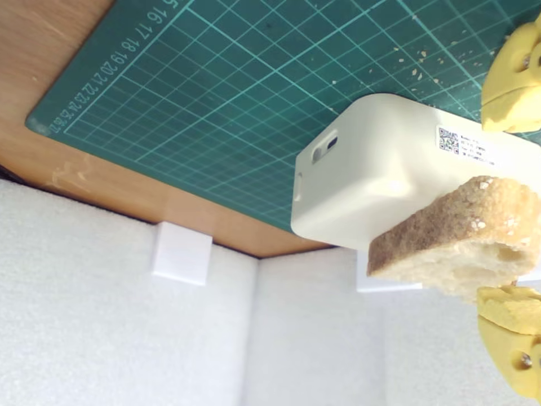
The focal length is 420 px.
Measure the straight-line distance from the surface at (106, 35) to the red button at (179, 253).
I don't see the red button anywhere in the frame.
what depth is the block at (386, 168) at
Maybe 23.5 cm.
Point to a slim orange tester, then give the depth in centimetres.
I can't answer that: there isn't a slim orange tester in the photo.
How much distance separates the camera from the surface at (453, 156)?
25.2 cm.
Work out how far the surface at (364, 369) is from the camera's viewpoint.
I'd say 45.0 cm.
